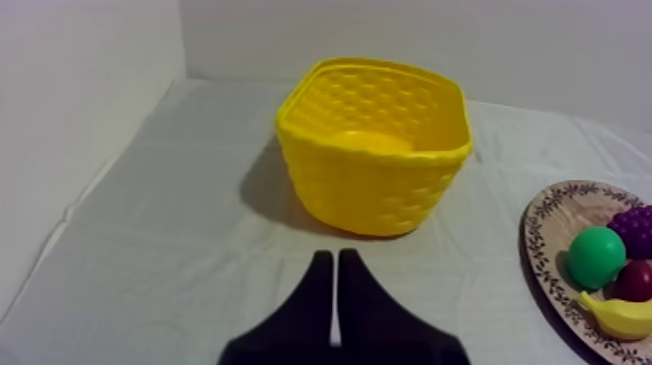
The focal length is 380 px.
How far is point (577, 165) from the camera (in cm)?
52.0
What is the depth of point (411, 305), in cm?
32.5
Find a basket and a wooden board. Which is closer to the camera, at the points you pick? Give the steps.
Basket: at (374, 133), depth ≈ 54.2 cm
Wooden board: at (573, 206), depth ≈ 43.0 cm
Comparison: 43.0 < 54.2
Closer: wooden board
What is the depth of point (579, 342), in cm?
28.0
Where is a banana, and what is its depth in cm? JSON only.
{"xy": [623, 317], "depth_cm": 25.6}
